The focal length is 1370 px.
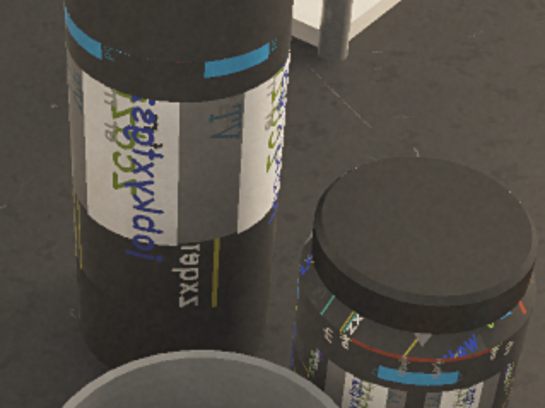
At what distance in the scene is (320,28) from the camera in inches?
27.66

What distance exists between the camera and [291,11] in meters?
0.46

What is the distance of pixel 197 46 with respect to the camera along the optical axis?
0.43 m

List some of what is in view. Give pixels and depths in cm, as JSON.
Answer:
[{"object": "jar", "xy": [416, 349], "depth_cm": 38.5}]

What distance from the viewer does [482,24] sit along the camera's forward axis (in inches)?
29.36

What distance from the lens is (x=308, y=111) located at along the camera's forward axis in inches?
26.53
